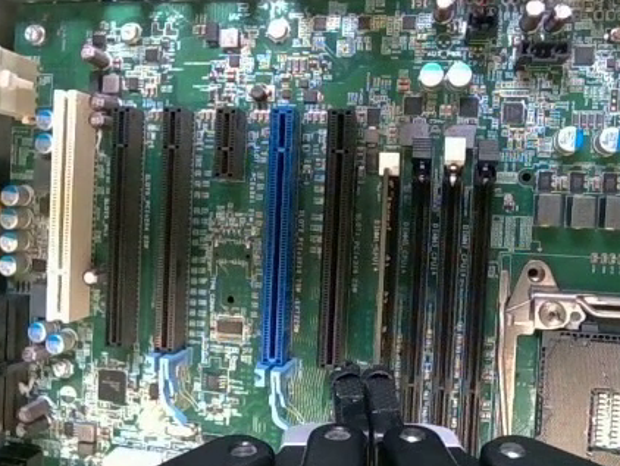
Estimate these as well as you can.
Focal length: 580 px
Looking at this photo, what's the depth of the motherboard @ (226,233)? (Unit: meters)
That's 0.216 m.
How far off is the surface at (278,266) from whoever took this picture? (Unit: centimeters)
Close to 20.5 cm.
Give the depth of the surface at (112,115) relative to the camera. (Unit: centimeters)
Maybe 21.4 cm.
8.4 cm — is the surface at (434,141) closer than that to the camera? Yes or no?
no
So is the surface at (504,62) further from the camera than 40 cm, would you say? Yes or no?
no
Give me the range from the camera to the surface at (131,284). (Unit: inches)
I'd estimate 8.7 in.
